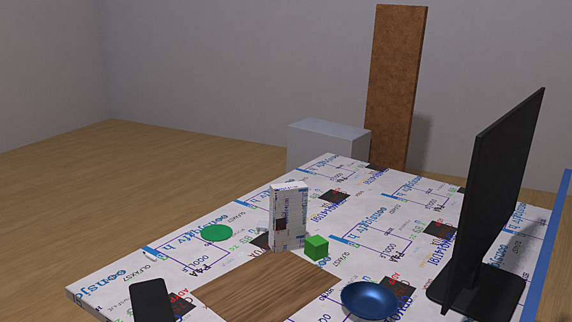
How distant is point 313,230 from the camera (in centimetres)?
121.2

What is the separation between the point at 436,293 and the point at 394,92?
1579 millimetres

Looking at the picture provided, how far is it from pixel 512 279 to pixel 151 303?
812mm

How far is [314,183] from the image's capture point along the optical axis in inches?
59.67

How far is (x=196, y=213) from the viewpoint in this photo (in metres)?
2.728

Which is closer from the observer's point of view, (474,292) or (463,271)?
(463,271)

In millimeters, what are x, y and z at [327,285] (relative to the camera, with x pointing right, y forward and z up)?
(93, 985, -280)

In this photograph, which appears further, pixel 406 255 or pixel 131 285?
pixel 406 255

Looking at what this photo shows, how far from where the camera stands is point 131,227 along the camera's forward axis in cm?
254.0

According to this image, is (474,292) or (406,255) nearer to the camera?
(474,292)

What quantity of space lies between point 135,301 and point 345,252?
51.3 cm

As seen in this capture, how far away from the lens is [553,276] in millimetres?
2232

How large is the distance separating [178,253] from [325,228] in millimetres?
408

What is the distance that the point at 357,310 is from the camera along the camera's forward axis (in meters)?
0.907

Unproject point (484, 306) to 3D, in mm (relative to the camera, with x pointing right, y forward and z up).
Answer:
(420, 922, -308)

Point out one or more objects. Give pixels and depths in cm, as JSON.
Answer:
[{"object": "bowl", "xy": [369, 300], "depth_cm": 93.7}, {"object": "monitor", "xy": [488, 220], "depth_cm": 86.1}, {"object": "charger", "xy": [262, 226], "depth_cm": 119.6}, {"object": "block", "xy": [316, 247], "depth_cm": 106.0}]

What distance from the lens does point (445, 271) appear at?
1038 mm

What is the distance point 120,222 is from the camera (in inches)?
102.30
